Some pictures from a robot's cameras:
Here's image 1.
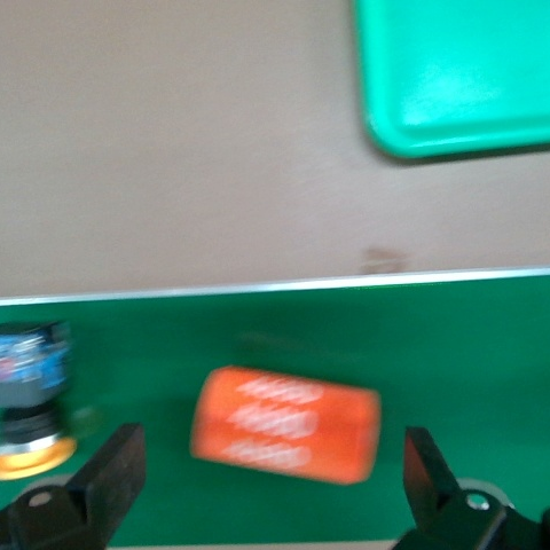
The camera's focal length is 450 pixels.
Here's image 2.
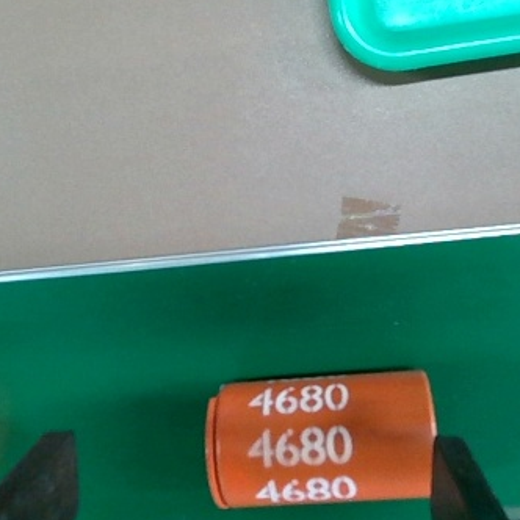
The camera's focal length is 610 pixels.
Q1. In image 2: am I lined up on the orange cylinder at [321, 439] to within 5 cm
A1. Yes.

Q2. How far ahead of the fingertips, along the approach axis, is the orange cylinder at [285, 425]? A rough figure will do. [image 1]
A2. 4 cm.

